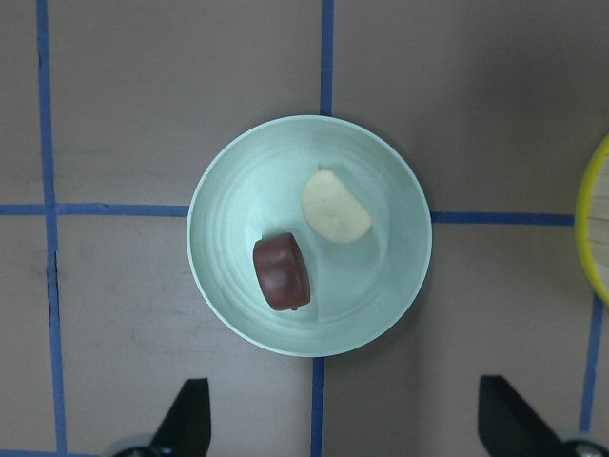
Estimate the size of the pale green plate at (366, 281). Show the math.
Physical span: about 20.0 cm
Opposite edges: (186, 235), (431, 235)
Span in pixels = 431 - 186 = 245 px
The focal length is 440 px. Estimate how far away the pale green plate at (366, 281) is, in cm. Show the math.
Distance from the camera = focal length * physical span / span in pixels = 440 * 20.0 / 245 = 35.9 cm
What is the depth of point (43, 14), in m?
0.372
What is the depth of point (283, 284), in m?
0.351
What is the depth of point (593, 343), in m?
0.387
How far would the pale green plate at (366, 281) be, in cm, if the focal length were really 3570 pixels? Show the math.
Distance from the camera = focal length * physical span / span in pixels = 3570 * 20.0 / 245 = 291.4 cm
